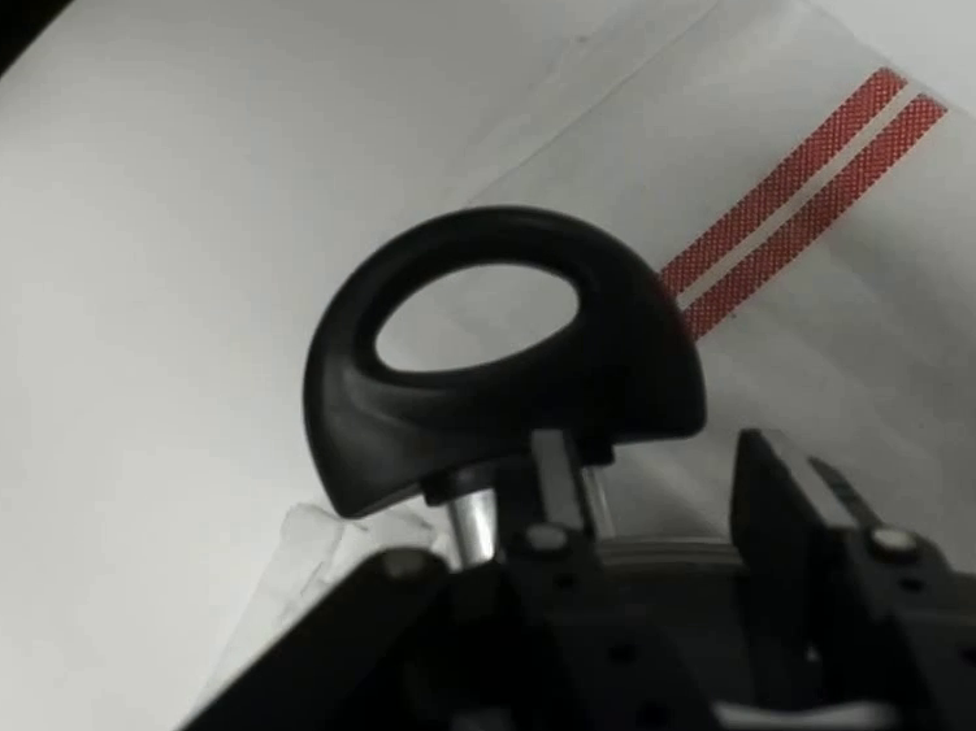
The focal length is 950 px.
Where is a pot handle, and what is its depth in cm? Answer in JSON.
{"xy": [506, 421], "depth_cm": 18.8}
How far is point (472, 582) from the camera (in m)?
0.12
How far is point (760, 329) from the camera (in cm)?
29.1
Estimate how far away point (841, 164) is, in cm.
29.7
